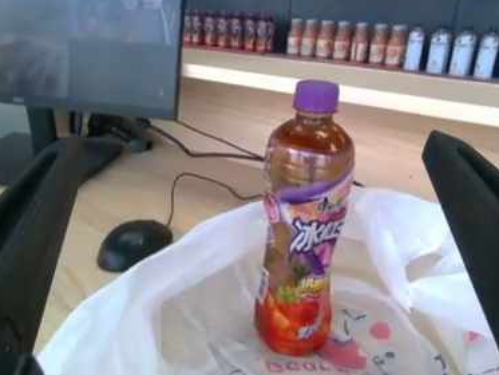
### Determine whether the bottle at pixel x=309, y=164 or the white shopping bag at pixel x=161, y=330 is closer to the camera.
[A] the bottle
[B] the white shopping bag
A

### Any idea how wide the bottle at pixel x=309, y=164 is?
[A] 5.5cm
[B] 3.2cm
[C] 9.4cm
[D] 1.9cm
A

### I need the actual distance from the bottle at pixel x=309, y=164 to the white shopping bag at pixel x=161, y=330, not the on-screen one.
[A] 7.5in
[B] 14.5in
A

